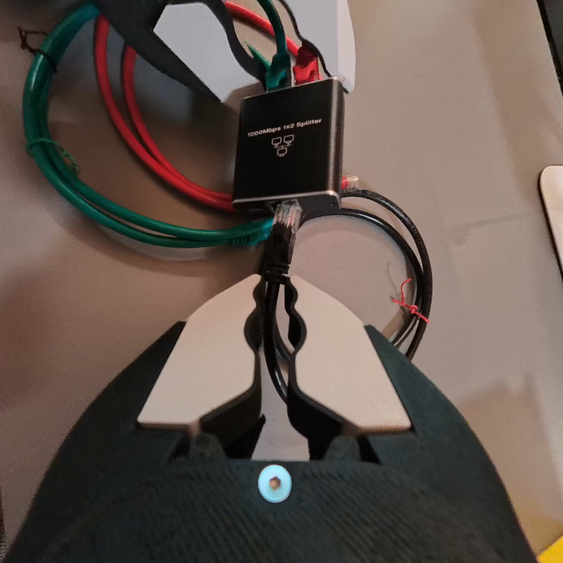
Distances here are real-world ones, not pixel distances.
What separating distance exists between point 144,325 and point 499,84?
1.438 ft

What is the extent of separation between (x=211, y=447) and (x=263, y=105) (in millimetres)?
148

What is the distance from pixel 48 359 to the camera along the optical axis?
0.446ft

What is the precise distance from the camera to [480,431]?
0.749 ft

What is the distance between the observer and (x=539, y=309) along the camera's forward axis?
0.927ft

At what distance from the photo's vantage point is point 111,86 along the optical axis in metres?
0.173

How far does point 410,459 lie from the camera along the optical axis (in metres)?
0.057

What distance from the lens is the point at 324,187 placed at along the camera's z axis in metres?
0.123

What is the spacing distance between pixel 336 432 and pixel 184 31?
180 millimetres

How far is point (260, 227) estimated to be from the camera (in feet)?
0.574

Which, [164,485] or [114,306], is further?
[114,306]

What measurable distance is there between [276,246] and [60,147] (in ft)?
0.430

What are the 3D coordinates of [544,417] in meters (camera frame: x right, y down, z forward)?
(0.247, 0.129, 0.258)

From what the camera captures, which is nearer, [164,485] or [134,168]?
[164,485]

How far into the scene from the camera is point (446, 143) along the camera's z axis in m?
0.275

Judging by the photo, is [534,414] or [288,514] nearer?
[288,514]

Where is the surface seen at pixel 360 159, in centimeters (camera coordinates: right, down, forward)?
(6.4, -10.0, 23.4)
